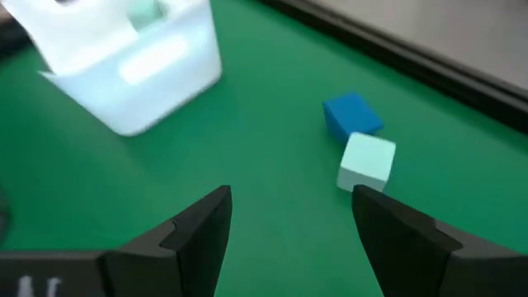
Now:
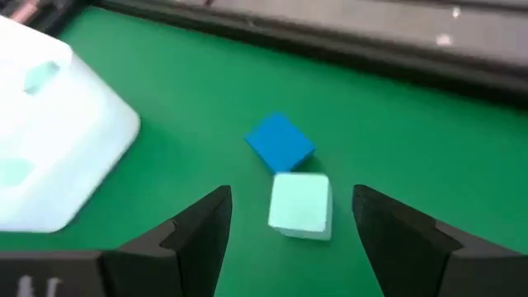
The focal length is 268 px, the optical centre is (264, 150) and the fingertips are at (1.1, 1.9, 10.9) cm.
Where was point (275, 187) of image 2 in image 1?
[350, 141]
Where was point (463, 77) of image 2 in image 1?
[505, 101]
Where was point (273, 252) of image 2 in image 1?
[325, 197]
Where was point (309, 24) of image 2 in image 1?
[388, 32]
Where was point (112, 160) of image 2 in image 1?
[188, 95]
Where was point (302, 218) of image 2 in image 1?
[369, 167]
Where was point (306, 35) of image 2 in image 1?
[379, 38]
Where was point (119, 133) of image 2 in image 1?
[205, 73]
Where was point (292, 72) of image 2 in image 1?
[364, 68]
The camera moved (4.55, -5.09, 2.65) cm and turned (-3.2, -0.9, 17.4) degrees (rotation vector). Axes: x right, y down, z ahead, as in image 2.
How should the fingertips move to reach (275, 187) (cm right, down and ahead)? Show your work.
In image 1: (350, 141)
Lens distortion: small
With the camera's turn undone = (350, 141) rotated by (3.2, 0.9, -17.4) degrees = (346, 100)
Parallax in y = 100 - 187 = -87 px
Pixels from centre = 100 - 150 = -50 px
Depth = (focal length · move down - pixels from centre · move ahead) / parallax = (268 · (-5.09) - (-50) · 2.65) / (-87) = (-1364.12 - (-132.5)) / (-87) = -1231.62 / (-87) = 14.2 cm
Right of the camera = (x - centre x) · depth / focal length = (275 - 264) · 14.2 / 268 = 0.6 cm
Down from the camera = (y - centre y) · depth / focal length = (187 - 150) · 14.2 / 268 = 2.0 cm
Offset = (right, down, depth) - fingertips = (0.6, 2.0, 14.2) - (1.1, 1.9, 10.9) = (-0.5, 0.1, 3.3) cm
Would closing now pinch that exact spot? no
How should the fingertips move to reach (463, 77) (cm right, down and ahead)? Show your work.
In image 1: (505, 101)
Lens distortion: small
With the camera's turn undone = (505, 101) rotated by (3.2, 0.9, -17.4) degrees = (489, 11)
Parallax in y = 11 - 77 = -66 px
Pixels from centre = 11 - 150 = -139 px
Depth = (focal length · move down - pixels from centre · move ahead) / parallax = (268 · (-5.09) - (-139) · 2.65) / (-66) = (-1364.12 - (-368.35)) / (-66) = -995.77 / (-66) = 15.1 cm
Right of the camera ≈ 11.4 cm
Down from the camera ≈ -4.1 cm
Offset = (right, down, depth) - fingertips = (11.4, -4.1, 15.1) - (1.1, 1.9, 10.9) = (10.3, -6.0, 4.2) cm
Would closing now pinch that exact spot? no
